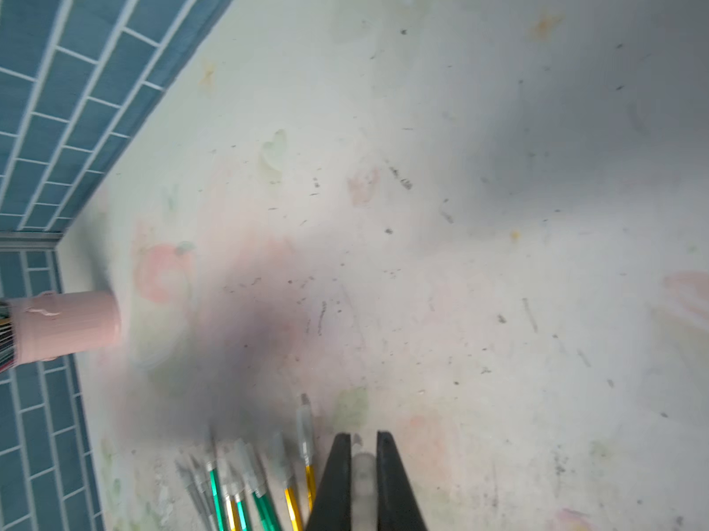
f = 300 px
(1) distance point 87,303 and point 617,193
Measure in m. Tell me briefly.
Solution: The distance of point 87,303 from point 617,193 is about 0.642 m.
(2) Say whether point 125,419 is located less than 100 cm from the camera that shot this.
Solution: yes
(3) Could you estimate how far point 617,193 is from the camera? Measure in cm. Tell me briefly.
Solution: Point 617,193 has a depth from the camera of 14.9 cm.
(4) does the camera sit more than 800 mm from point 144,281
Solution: no
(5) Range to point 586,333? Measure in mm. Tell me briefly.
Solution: The distance from the camera to point 586,333 is 157 mm.
